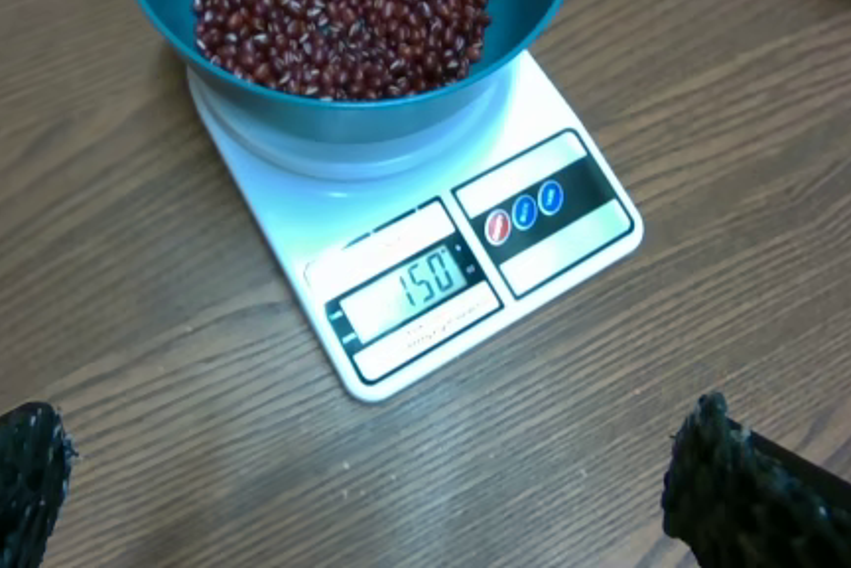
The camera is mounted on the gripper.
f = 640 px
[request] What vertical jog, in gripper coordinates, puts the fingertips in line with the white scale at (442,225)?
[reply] down 53 mm
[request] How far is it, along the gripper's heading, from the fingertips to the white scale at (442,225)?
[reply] 175 mm
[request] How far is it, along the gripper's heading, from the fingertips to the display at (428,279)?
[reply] 159 mm
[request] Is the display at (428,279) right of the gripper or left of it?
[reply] right
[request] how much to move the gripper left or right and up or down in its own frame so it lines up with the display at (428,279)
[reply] right 20 mm, down 70 mm
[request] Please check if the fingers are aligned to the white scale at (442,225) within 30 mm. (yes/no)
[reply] no
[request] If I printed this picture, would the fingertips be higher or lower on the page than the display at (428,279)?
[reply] lower
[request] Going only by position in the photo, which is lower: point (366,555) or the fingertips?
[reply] point (366,555)
